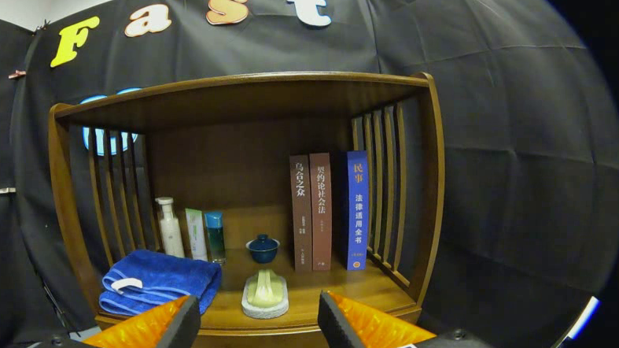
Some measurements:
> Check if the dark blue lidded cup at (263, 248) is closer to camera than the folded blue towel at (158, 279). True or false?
False.
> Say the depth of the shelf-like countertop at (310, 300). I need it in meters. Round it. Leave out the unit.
0.37
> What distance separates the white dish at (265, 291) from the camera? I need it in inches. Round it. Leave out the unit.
13
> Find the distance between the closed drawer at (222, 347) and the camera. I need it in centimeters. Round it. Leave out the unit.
27
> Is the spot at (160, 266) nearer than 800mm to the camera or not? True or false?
True.
